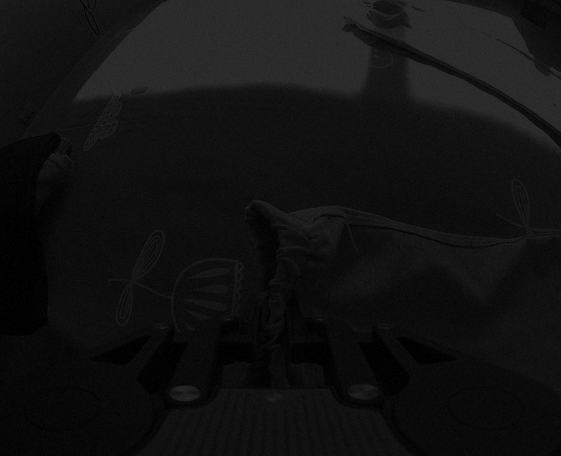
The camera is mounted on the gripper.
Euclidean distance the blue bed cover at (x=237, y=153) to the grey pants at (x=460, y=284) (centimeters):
28
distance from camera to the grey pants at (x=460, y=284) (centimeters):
18
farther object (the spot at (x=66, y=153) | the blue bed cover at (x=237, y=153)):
spot at (x=66, y=153)
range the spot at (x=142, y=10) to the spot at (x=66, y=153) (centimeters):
57
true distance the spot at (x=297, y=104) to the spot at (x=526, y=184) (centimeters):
31
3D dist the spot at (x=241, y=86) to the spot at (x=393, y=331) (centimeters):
41
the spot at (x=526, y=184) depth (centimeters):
27
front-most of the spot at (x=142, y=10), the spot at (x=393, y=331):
spot at (x=393, y=331)
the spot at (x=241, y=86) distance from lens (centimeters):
40
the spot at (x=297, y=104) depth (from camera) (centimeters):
37
